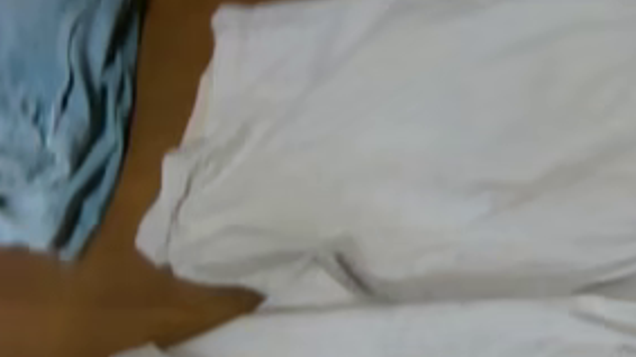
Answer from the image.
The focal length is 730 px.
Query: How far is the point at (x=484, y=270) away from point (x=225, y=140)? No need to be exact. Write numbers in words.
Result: Twenty-nine centimetres
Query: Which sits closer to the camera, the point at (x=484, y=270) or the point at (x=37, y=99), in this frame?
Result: The point at (x=484, y=270)
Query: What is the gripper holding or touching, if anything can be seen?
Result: No gripper is visible
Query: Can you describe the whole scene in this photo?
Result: A white or off-white piece of fabric, which looks like a garment, is spread across a brown surface and fills most of the view. A crumpled light blue piece of fabric lies at the upper left. The picture is rather blurry.
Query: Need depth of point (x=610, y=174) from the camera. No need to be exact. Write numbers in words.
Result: Forty-nine centimetres
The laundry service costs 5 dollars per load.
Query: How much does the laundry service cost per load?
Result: 5 dollars
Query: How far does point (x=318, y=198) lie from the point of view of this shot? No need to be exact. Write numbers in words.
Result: Sixty-two centimetres
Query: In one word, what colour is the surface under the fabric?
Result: Brown
